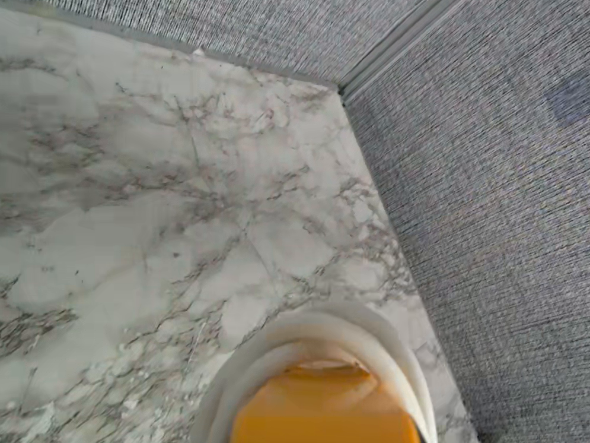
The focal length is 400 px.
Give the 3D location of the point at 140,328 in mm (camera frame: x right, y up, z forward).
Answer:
(-146, -95, 392)

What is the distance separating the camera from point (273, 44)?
26.54 inches

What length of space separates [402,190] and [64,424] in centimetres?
66.4

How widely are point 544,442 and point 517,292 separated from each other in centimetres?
24.2

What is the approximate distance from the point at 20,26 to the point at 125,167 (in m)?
0.171

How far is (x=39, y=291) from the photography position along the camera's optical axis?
1.149 ft

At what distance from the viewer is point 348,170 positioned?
745 millimetres

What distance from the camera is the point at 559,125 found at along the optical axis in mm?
610

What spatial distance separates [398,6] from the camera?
69.0 centimetres

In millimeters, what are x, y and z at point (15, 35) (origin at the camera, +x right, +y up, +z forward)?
(-286, 180, 421)

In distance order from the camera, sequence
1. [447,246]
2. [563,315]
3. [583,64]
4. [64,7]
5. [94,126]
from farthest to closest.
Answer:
[447,246] > [563,315] > [583,64] > [64,7] > [94,126]

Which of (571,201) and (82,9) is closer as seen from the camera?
(82,9)

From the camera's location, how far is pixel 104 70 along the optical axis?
1.552ft

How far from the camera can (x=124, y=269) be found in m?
0.403

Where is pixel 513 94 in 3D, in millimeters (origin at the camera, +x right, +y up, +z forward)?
(374, 203, 651)

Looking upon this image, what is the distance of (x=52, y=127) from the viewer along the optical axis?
0.409 metres

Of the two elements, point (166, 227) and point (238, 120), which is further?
point (238, 120)

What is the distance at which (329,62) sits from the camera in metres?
0.774

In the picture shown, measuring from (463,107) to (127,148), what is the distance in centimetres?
57.3

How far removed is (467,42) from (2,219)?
0.723 m

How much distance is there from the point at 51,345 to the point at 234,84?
0.417 metres

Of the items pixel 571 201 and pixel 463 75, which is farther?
pixel 463 75

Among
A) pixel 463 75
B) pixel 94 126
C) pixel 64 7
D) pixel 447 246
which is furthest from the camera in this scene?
pixel 447 246
